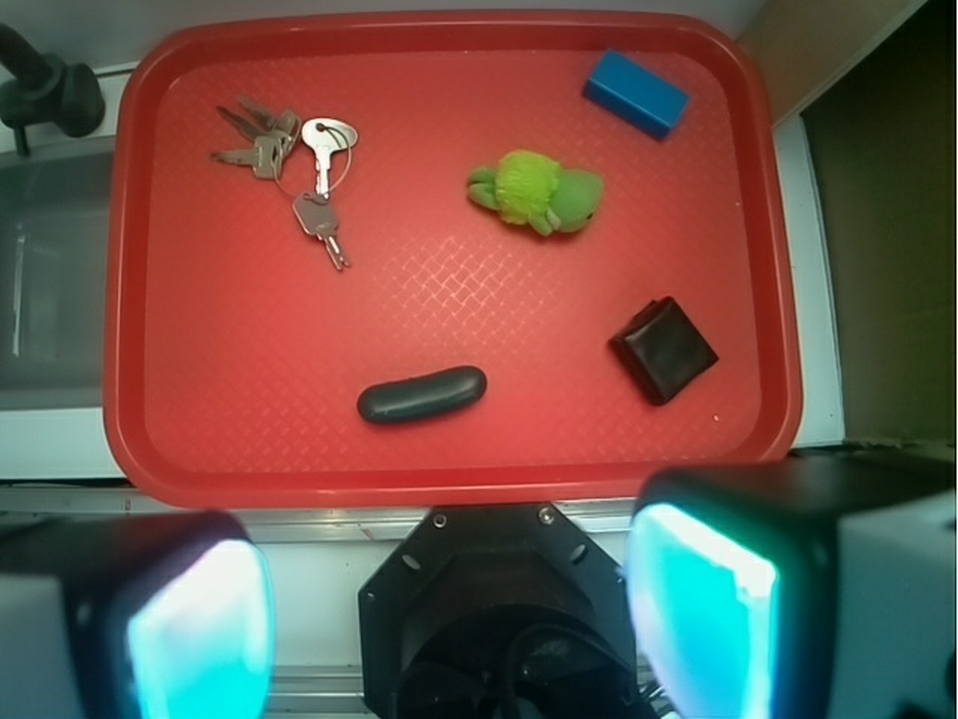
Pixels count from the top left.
If this photo were placed immediately to the right of another photo, would the black box at (662, 349) be closer to the join than to this photo's outer edge? No.
In standard pixel coordinates, does the blue block at (636, 93) have a smaller x-coordinate than the plastic pickle? No.
Counting pixel columns from the left edge, does the blue block at (636, 93) sit in a lower-numbered column than the plastic pickle? No.
